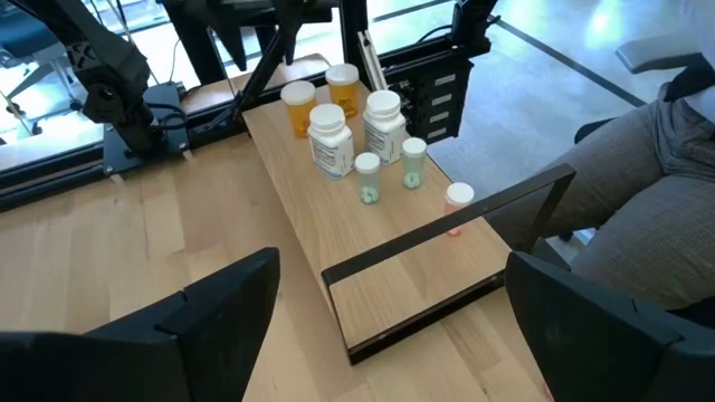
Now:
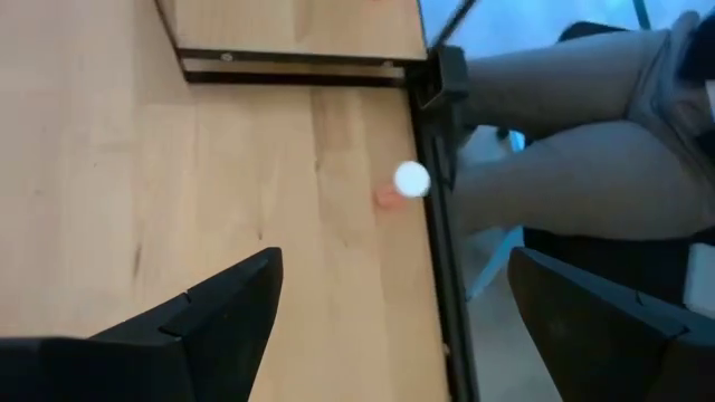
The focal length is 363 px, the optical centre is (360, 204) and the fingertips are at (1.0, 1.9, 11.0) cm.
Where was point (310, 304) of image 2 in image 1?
out of view
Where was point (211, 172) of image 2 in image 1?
out of view
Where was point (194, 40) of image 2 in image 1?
[357, 335]
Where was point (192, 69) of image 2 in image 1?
[355, 351]
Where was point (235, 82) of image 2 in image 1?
[385, 346]
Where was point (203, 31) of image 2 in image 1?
[360, 325]
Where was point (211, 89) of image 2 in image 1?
[370, 362]
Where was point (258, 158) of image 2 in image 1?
out of view
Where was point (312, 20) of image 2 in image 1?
[424, 275]
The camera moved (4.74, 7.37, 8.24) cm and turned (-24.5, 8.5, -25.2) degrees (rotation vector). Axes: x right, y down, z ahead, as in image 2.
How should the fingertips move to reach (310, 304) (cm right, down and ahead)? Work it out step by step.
Same point in image 1: out of view, so can't triangulate
Estimated depth ≈ 28.6 cm
Right of the camera = (x - centre x) × depth / focal length = (310 - 360) × 28.6 / 363 = -3.9 cm
Down from the camera = (y - centre y) × depth / focal length = (304 - 204) × 28.6 / 363 = 7.9 cm
Offset = (right, down, depth) - fingertips = (-3.9, 7.9, 28.6) - (1.0, 1.9, 11.0) = (-4.9, 6.0, 17.6) cm
If I closed now, would that point be between the fingertips? no
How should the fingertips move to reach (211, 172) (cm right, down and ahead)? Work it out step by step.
Same point in image 1: out of view, so can't triangulate
Estimated depth ≈ 28.7 cm
Right of the camera = (x - centre x) × depth / focal length = (211 - 360) × 28.7 / 363 = -11.8 cm
Down from the camera = (y - centre y) × depth / focal length = (172 - 204) × 28.7 / 363 = -2.5 cm
Offset = (right, down, depth) - fingertips = (-11.8, -2.5, 28.7) - (1.0, 1.9, 11.0) = (-12.8, -4.4, 17.7) cm
If I closed now, would that point be between the fingertips? no
